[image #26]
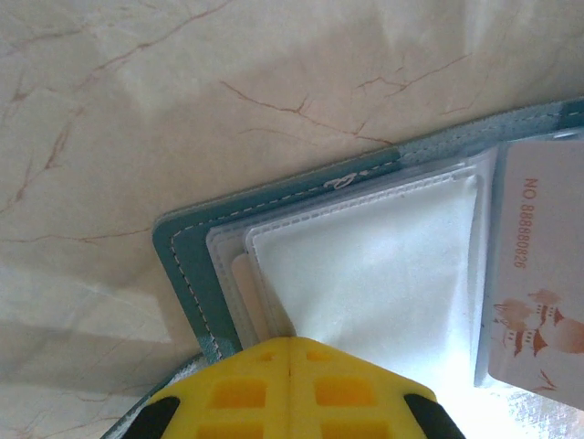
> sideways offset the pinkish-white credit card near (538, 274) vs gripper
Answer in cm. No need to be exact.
6 centimetres to the right
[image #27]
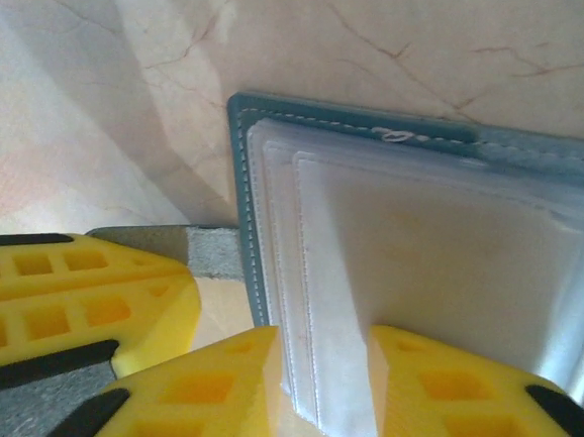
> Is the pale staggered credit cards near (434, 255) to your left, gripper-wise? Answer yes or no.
no
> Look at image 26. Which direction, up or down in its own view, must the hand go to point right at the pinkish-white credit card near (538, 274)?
up
